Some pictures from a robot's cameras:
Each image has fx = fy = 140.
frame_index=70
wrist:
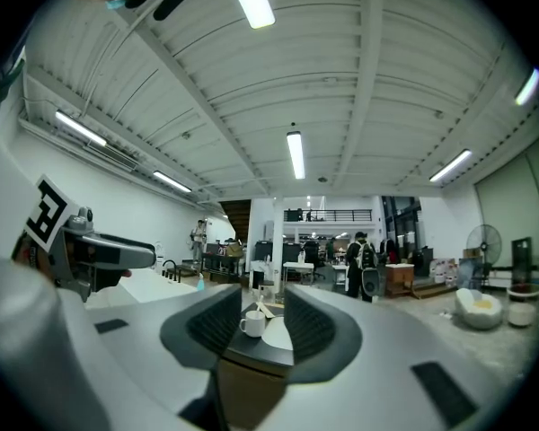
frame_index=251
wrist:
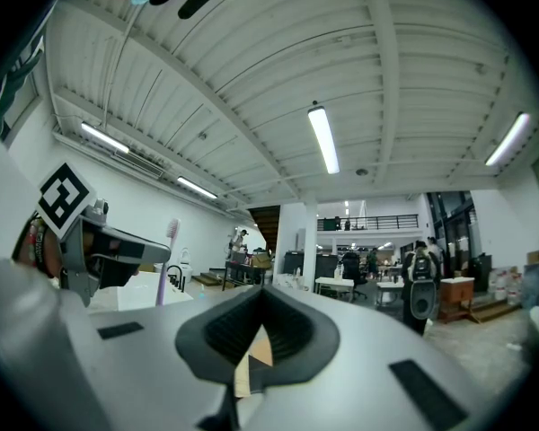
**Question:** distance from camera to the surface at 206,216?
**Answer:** 4.7 m

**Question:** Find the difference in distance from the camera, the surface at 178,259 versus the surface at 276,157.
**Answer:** 1.3 m

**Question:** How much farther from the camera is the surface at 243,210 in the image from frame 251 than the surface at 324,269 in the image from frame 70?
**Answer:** 1.0 m

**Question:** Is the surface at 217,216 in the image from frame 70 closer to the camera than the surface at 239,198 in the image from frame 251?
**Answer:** no

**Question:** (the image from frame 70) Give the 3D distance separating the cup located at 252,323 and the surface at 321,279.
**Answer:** 4.0 m

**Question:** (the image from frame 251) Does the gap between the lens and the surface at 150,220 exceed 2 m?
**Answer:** yes

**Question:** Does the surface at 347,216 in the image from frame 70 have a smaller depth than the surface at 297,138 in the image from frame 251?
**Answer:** no

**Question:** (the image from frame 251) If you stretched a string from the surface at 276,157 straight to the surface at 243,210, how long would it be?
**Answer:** 2.9 m

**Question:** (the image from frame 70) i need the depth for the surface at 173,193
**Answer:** 3.9 m

